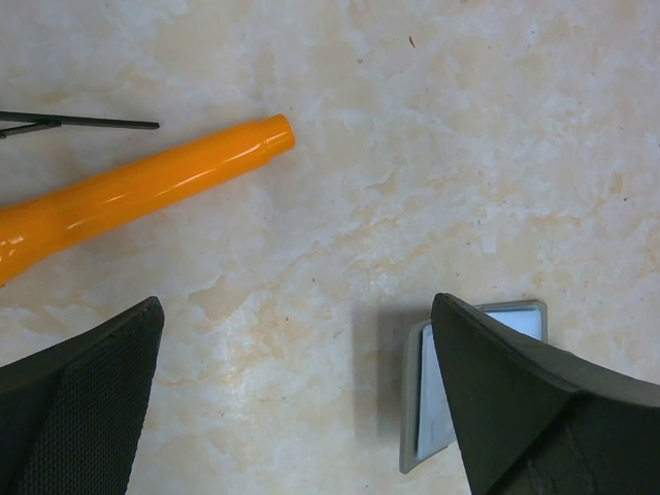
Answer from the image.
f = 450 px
### Compute the depth of the spot at pixel [309, 467] in camera coordinates. Roughly is fine.
0.33 metres

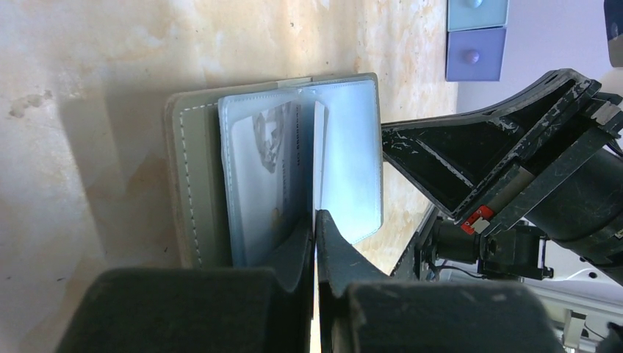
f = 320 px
### Compute the depth of the spot at pixel [469, 226] in camera coordinates. Roughly is fine.
0.19 metres

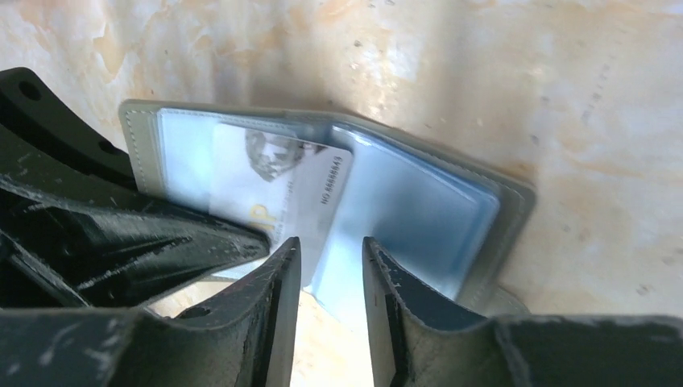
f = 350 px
### Compute the depth of the spot at pixel [314, 60] in camera coordinates. Roughly is fine.
0.14 metres

